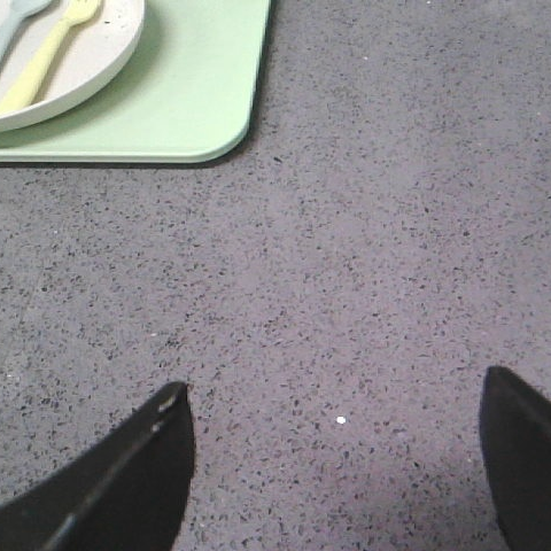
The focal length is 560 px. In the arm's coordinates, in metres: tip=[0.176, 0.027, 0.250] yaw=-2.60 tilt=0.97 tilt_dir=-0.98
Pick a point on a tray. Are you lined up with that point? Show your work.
Tray: at (177, 106)
Spot straight below the gripper: (375, 540)
Error right in the image: about -0.117 m
Error up in the image: about 0.267 m
Image right, in the arm's axes = (cos(yaw), sin(yaw)) = (cos(-2.60), sin(-2.60)) = (-0.857, -0.516)
Image up, in the arm's axes = (-sin(yaw), cos(yaw)) = (0.516, -0.857)
Move = error right * image right + error up * image up = -0.117 * (-0.857, -0.516) + 0.267 * (0.516, -0.857) = (0.238, -0.168) m
Target = tip + move = (0.176, 0.027) + (0.238, -0.168) = (0.414, -0.141) m
Length of the move = sqrt(0.238^2 + (-0.168)^2) = 0.291 m
Lined up (within 0.02 m)? 0.291 >= 0.02, so no
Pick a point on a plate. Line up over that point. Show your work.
Plate: at (98, 48)
Spot straight below the gripper: (375, 540)
Error right in the image: about -0.186 m
Error up in the image: about 0.335 m
Image right, in the arm's axes = (cos(yaw), sin(yaw)) = (cos(-2.60), sin(-2.60)) = (-0.857, -0.516)
Image up, in the arm's axes = (-sin(yaw), cos(yaw)) = (0.516, -0.857)
Move = error right * image right + error up * image up = -0.186 * (-0.857, -0.516) + 0.335 * (0.516, -0.857) = (0.332, -0.191) m
Target = tip + move = (0.176, 0.027) + (0.332, -0.191) = (0.508, -0.164) m
Length of the move = sqrt(0.332^2 + (-0.191)^2) = 0.383 m
Lined up before moving (within 0.02 m)? 0.383 >= 0.02, so no
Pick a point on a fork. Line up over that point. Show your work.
Fork: at (21, 94)
Spot straight below the gripper: (375, 540)
Error right in the image: about -0.225 m
Error up in the image: about 0.280 m
Image right, in the arm's axes = (cos(yaw), sin(yaw)) = (cos(-2.60), sin(-2.60)) = (-0.857, -0.516)
Image up, in the arm's axes = (-sin(yaw), cos(yaw)) = (0.516, -0.857)
Move = error right * image right + error up * image up = -0.225 * (-0.857, -0.516) + 0.280 * (0.516, -0.857) = (0.337, -0.124) m
Target = tip + move = (0.176, 0.027) + (0.337, -0.124) = (0.513, -0.097) m
Length of the move = sqrt(0.337^2 + (-0.124)^2) = 0.359 m
Lined up before moving (within 0.02 m)? 0.359 >= 0.02, so no
